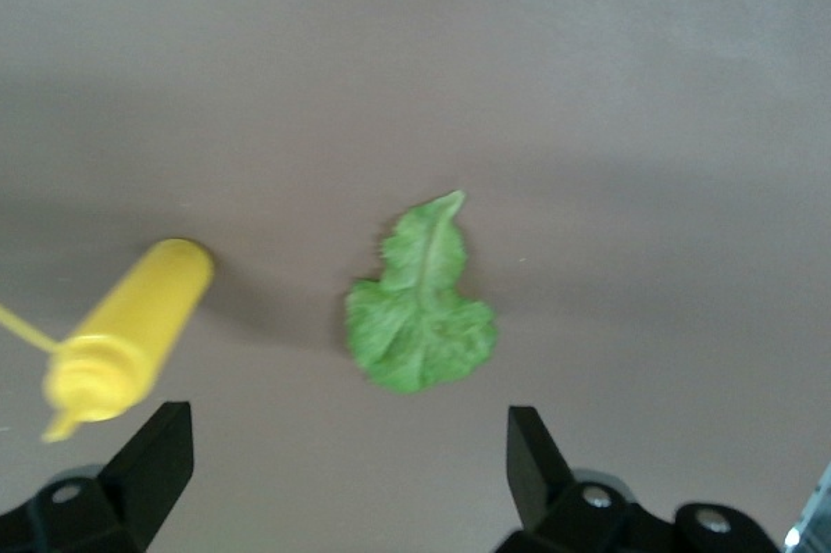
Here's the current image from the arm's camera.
<question>How far ahead along the tool axis is the lettuce from the TCP, in centimeters?</question>
<answer>About 24.3 cm</answer>
<question>How much lateral travel brings the tool tip in line with the lettuce, in centimeters?</question>
<answer>3.7 cm to the right</answer>
